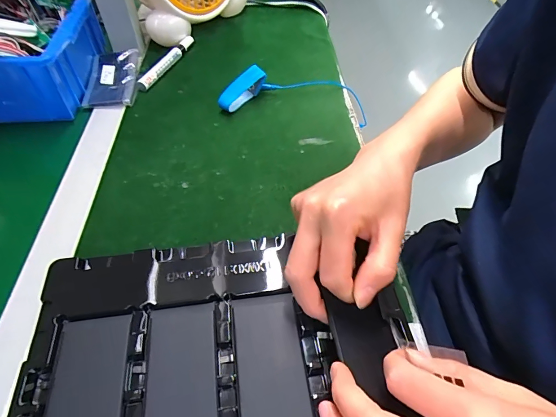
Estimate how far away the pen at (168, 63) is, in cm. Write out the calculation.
Opposite edges: (138, 89), (192, 37)
Actual span across the view ≈ 11.1 cm
Span in the image = sqrt((192 - 138)^2 + (89 - 37)^2) = 75 px
Focal length ≈ 340 px
Distance from the camera = focal length * actual span / span in the image = 340 * 11.1 / 75 = 50.3 cm
